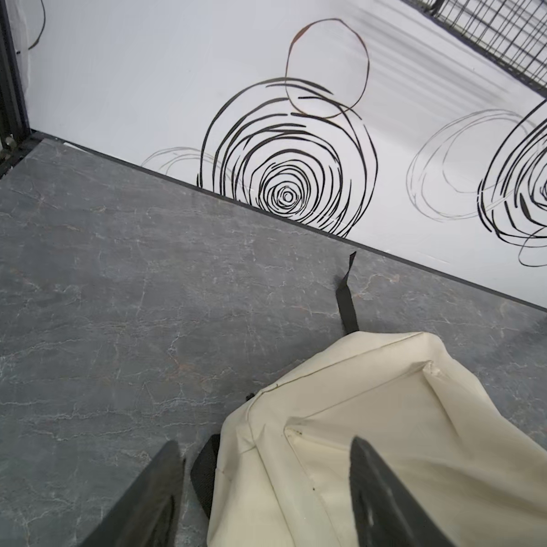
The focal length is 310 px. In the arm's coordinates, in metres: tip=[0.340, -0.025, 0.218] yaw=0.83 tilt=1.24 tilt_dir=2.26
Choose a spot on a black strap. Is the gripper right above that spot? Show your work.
Black strap: pixel (347, 304)
Spot straight below the gripper: (165, 527)
Gap right in the image ≈ 0.216 m
Gap up in the image ≈ 0.264 m
Image right, in the arm's axes = (cos(yaw), sin(yaw)) = (cos(0.83), sin(0.83)) = (0.675, 0.738)
Image up, in the arm's axes = (-sin(yaw), cos(yaw)) = (-0.738, 0.675)
Move = gap right × image right + gap up × image up = 0.216 × (0.675, 0.738) + 0.264 × (-0.738, 0.675) = (-0.049, 0.338) m
Goal = tip + move = (0.340, -0.025) + (-0.049, 0.338) = (0.291, 0.313) m
Distance to move = √((-0.049)² + 0.338²) = 0.342 m
Lined up (within 0.02 m)? 0.342 ≥ 0.02, so no
